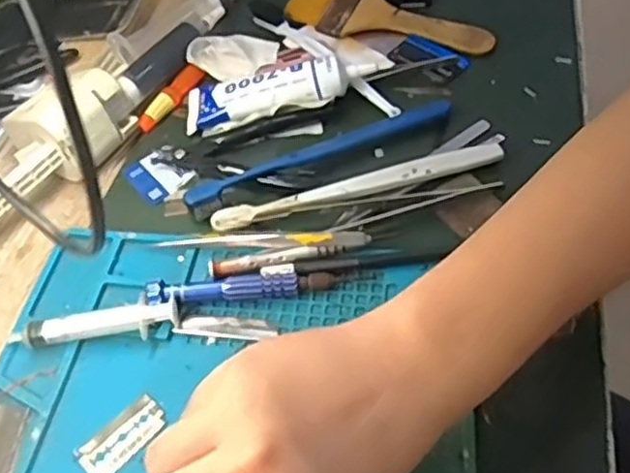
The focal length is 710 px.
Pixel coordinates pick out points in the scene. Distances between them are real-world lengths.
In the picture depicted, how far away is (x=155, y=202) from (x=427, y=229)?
172 millimetres

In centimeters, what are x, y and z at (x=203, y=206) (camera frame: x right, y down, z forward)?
(-6.8, -1.9, 43.3)

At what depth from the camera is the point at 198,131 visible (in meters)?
0.484

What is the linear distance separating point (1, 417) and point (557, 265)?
27.5cm

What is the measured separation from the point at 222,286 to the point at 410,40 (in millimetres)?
250

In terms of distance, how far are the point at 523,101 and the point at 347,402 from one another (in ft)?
0.932

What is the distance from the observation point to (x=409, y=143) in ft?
1.524

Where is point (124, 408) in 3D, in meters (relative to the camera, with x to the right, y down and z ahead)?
(-0.096, 0.085, 0.366)

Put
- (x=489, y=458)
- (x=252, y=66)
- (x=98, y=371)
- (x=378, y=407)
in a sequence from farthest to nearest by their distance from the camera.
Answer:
1. (x=252, y=66)
2. (x=98, y=371)
3. (x=489, y=458)
4. (x=378, y=407)

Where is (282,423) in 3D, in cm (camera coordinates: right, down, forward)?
(-1.2, 6.6, 26.3)

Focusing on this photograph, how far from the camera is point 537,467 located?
33.1 centimetres

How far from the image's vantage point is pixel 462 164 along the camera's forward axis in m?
0.435

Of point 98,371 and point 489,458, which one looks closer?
point 489,458

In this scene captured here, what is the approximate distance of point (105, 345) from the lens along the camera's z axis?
1.267 ft

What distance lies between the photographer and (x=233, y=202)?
1.478 feet

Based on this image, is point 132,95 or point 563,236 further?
point 132,95

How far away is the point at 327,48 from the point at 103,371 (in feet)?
0.907

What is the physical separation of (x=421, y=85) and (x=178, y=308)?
0.230m

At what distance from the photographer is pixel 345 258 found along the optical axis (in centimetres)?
40.2

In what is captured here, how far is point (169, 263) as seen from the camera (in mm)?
416

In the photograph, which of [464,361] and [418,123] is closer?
[464,361]

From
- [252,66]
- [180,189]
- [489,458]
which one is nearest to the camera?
[489,458]

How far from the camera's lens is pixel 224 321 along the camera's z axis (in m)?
0.392
